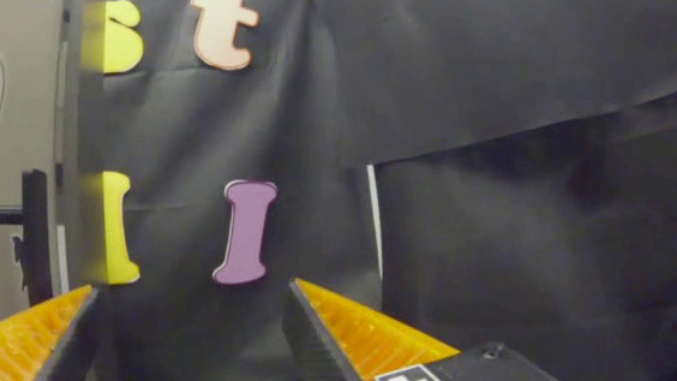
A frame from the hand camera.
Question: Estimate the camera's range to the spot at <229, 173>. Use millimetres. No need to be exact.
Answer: 862 mm

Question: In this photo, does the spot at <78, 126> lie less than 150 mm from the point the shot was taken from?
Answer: no

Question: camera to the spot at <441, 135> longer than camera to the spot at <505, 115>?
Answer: yes

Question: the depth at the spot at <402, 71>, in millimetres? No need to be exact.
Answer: 798 mm

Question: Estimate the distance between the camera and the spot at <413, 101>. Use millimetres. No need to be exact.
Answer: 784 mm

